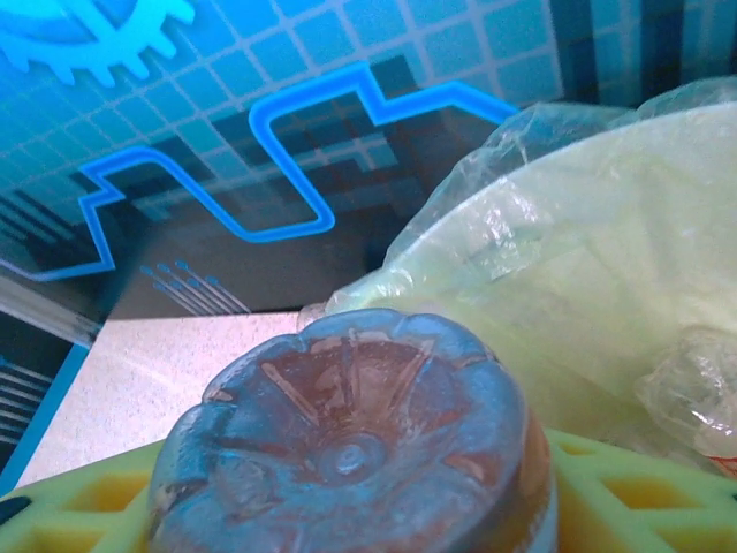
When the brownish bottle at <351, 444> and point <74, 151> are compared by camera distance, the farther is point <74, 151>.
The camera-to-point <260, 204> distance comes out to 448 millimetres.
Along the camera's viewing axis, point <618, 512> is 59 millimetres out.
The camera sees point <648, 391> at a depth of 250 millimetres.
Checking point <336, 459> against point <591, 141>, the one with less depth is point <336, 459>.
